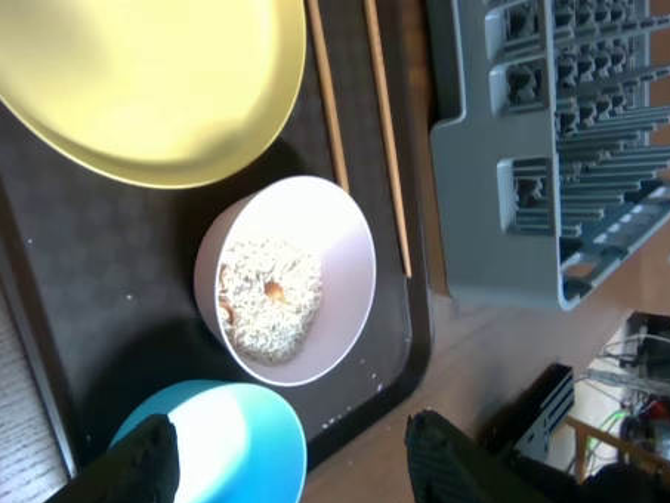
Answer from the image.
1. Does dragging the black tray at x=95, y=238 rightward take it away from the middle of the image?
No
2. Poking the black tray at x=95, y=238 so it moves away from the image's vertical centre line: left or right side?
Right
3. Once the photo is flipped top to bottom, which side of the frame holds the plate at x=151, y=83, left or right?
Left
